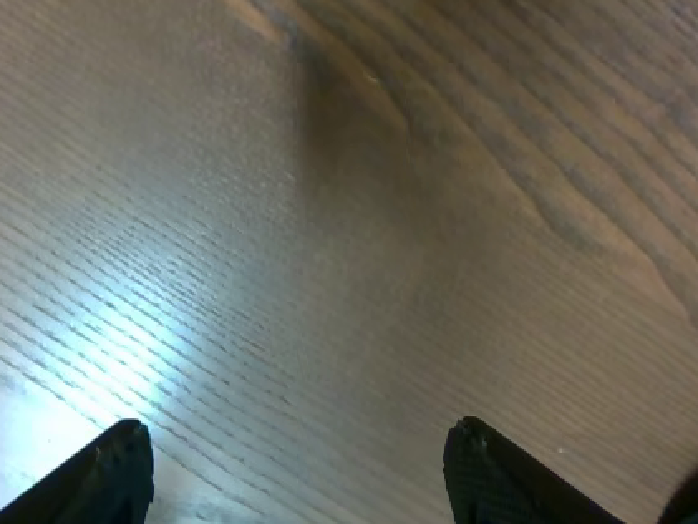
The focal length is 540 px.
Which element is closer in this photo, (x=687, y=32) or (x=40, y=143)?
(x=40, y=143)

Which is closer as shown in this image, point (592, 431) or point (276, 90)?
point (276, 90)

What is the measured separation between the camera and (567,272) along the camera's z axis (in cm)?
25.0

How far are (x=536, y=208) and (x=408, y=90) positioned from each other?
0.076m

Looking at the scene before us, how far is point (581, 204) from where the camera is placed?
0.245m

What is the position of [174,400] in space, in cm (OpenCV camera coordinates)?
(-7.7, 6.1, 23.0)

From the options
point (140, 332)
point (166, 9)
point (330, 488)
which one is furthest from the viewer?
point (330, 488)

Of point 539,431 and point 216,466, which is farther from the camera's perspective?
point 539,431

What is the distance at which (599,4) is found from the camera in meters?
0.230

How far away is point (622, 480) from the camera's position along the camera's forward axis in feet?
0.903

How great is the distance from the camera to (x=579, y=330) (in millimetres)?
256

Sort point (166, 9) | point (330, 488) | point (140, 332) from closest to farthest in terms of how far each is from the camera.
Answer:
point (166, 9) < point (140, 332) < point (330, 488)

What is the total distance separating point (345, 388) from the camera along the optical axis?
243 millimetres

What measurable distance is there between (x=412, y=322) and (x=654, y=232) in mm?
117

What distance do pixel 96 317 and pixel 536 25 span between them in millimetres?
219

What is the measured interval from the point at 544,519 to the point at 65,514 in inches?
2.21

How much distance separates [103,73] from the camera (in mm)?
202

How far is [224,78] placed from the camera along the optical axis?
210mm

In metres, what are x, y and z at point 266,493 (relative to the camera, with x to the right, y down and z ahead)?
(-0.039, 0.106, 0.246)

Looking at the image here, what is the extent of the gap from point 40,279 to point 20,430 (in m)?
0.068

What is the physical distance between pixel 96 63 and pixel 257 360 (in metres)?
0.138

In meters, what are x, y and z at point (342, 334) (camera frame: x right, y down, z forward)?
(-0.004, 0.032, 0.238)

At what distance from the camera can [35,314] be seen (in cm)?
21.4
